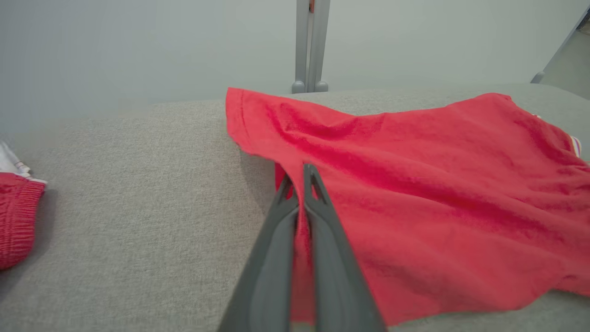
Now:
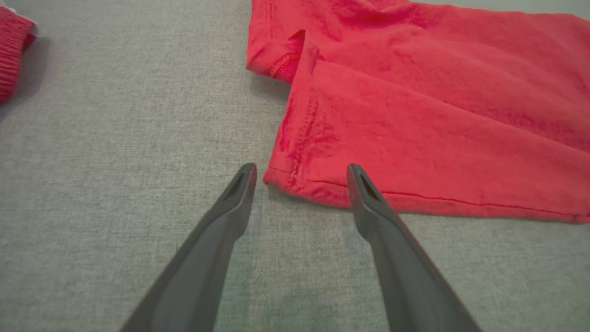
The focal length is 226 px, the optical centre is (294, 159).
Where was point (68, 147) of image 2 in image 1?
[76, 305]
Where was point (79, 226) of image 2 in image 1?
out of view
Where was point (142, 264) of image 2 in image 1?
out of view
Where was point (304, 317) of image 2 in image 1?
out of view
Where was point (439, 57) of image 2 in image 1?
[378, 170]
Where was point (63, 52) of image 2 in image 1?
[69, 205]
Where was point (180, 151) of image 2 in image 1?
[170, 297]
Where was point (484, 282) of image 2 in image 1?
out of view
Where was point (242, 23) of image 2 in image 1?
[219, 156]
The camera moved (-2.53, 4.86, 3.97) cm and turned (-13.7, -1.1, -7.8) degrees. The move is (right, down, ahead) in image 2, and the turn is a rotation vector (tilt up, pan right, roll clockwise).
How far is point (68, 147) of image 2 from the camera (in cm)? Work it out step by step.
Same point in image 1: (76, 305)
Lens distortion: too large to triangulate
Depth by eye ≈ 12.5 cm
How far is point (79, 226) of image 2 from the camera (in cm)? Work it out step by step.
Same point in image 1: out of view, so can't triangulate
Depth by eye ≈ 10.6 cm
